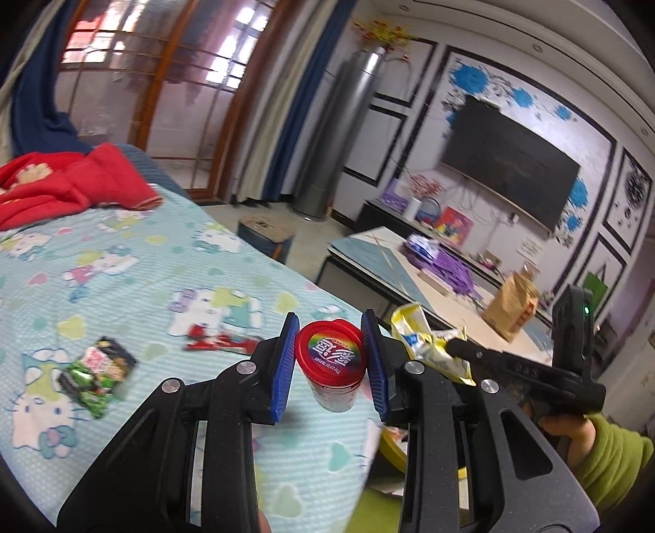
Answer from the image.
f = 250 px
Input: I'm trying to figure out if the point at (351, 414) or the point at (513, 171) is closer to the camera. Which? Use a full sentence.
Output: Of the point at (351, 414) and the point at (513, 171), the one in front from the camera's view is the point at (351, 414).
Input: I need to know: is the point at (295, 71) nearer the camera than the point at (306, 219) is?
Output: yes
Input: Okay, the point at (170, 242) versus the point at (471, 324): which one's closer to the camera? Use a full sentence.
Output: In the depth comparison of the point at (170, 242) and the point at (471, 324), the closer one is the point at (170, 242).
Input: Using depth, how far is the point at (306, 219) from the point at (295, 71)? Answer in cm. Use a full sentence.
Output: The distance from the point at (306, 219) to the point at (295, 71) is 137.2 centimetres.
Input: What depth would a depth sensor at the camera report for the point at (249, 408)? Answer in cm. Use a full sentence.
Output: Measured from the camera, the point at (249, 408) is 6.5 centimetres away.
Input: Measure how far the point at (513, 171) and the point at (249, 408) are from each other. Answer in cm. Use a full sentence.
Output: The real-world distance between the point at (513, 171) and the point at (249, 408) is approximately 239.0 centimetres.
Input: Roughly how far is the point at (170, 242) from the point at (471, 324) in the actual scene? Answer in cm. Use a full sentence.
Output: The segment joining the point at (170, 242) and the point at (471, 324) has a length of 96.1 centimetres.
